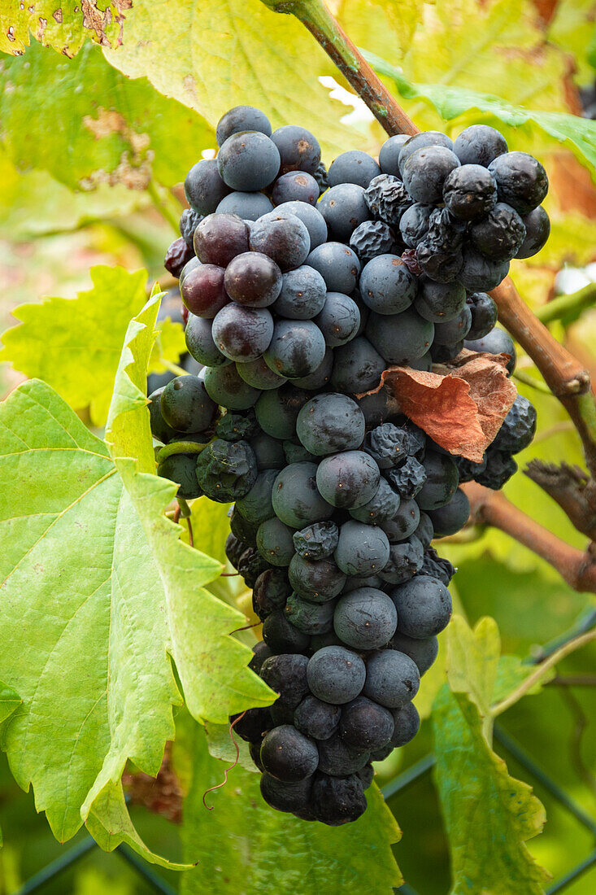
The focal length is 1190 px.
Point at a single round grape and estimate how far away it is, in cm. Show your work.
Position in the image: (330, 424)
Edges: (296, 428), (363, 421)
Size in the image = sqrt((363 - 296)**2 + (428 - 421)**2) = 67 px
Actual size ~ 1.7 cm
Distance from the camera = focal length * actual size / size in the image = 1190 * 1.7 / 67 = 30.2 cm
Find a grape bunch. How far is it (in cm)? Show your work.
Position in the image: (337, 445)
Edges: (321, 821), (354, 154)
Size in the image = sqrt((354 - 321)**2 + (821 - 154)**2) = 668 px
Actual size ~ 16.6 cm
Distance from the camera = focal length * actual size / size in the image = 1190 * 16.6 / 668 = 29.6 cm
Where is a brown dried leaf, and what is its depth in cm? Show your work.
Position in the image: (456, 399)
Edges: (376, 388), (510, 406)
Size in the image = sqrt((510 - 376)**2 + (406 - 388)**2) = 135 px
Actual size ~ 3.5 cm
Distance from the camera = focal length * actual size / size in the image = 1190 * 3.5 / 135 = 30.9 cm
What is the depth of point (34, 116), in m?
0.426
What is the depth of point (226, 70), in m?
0.369
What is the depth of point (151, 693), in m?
0.293
